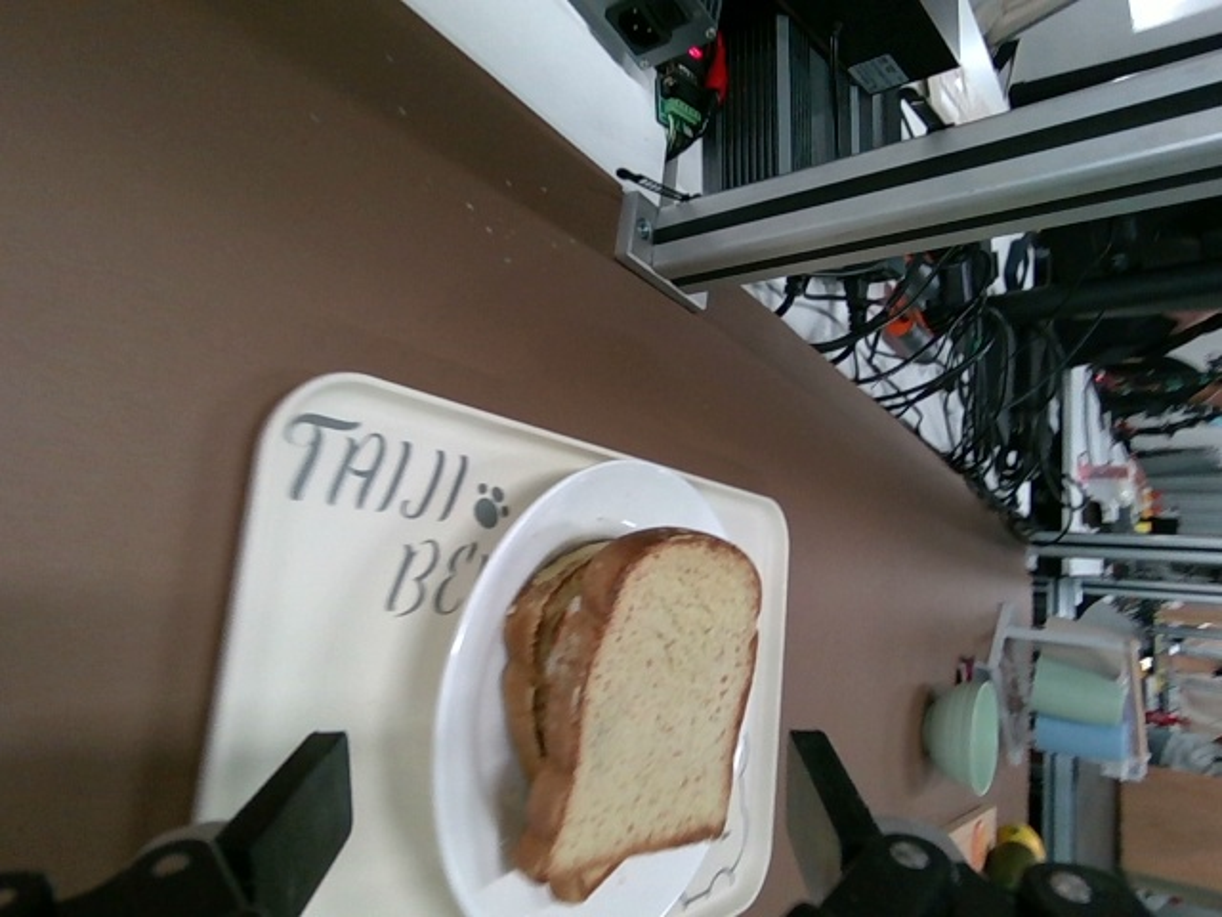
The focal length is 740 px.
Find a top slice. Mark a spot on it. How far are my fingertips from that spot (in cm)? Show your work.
Where the fingertips would meet: pixel (570, 746), depth ≈ 16.4 cm
Top slice: pixel (659, 715), depth ≈ 30.9 cm
Forward = object depth − fingertip depth = 30.9 − 16.4 = 14.5 cm
Right of the fingertips ≈ 2.8 cm
Down from the fingertips ≈ 4.2 cm
Distance = √(forward² + right² + down²) = √(14.5² + 2.8² + 4.2²) = 15.4 cm
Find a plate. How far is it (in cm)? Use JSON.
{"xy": [476, 763], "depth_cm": 31.4}
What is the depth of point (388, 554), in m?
0.286
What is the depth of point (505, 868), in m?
0.318
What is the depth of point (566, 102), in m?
0.374
